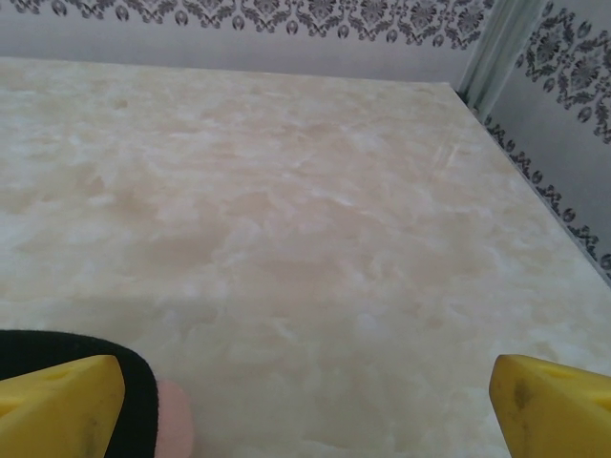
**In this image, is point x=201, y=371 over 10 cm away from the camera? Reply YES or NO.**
YES.

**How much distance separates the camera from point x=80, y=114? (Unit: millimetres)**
Close to 329 mm.

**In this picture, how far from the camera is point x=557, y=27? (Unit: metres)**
About 0.387 m.

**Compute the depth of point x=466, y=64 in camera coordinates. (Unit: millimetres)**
Roughly 478 mm from the viewpoint.

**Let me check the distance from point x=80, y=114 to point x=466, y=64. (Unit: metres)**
I get 0.446 m.

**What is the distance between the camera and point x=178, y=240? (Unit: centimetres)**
Depth: 24.7 cm.

